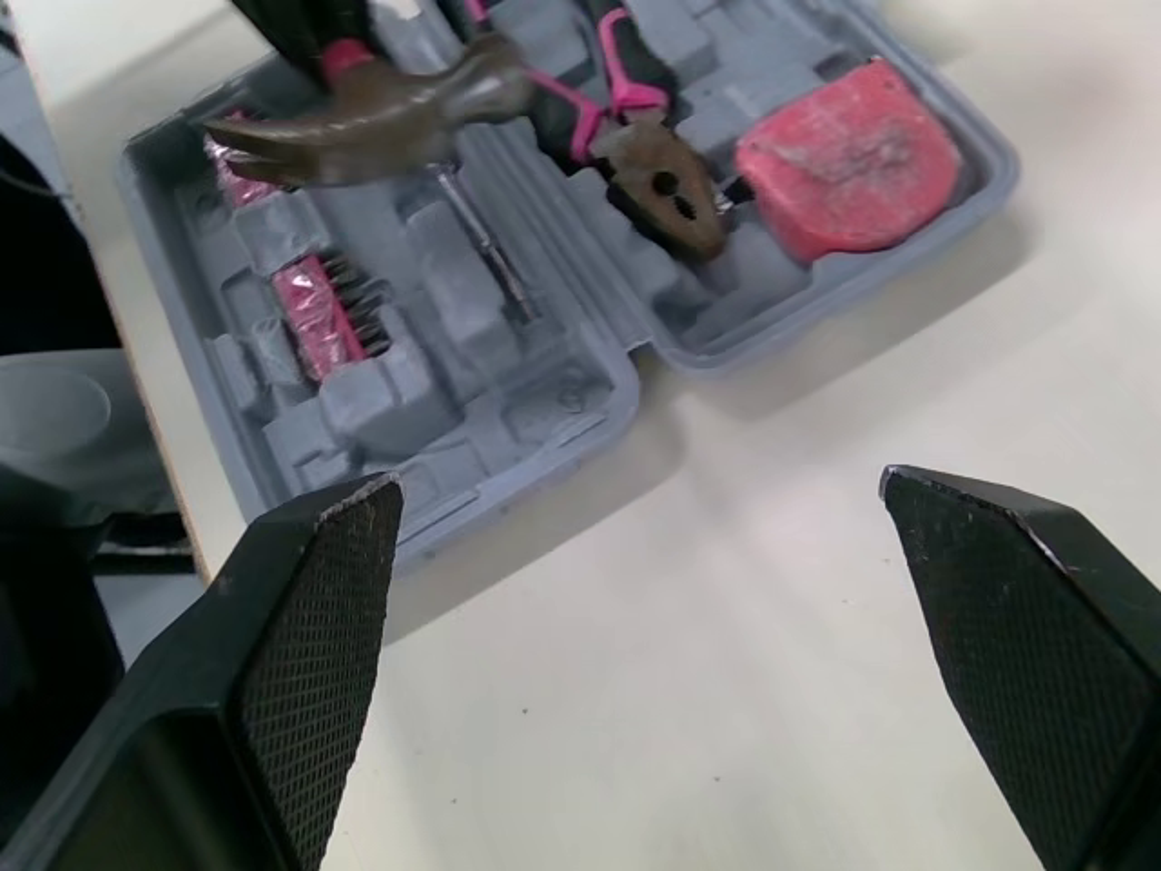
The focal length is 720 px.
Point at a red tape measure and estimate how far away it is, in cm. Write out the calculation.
Position in the image: (848, 156)
Edges: (764, 217), (938, 120)
Apparent span = sqrt((938 - 764)**2 + (217 - 120)**2) = 199 px
Physical span ~ 5.8 cm
Depth = focal length * physical span / apparent span = 720 * 5.8 / 199 = 21.0 cm
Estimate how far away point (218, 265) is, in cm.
25.1
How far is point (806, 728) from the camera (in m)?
0.18
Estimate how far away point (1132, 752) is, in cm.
5.9
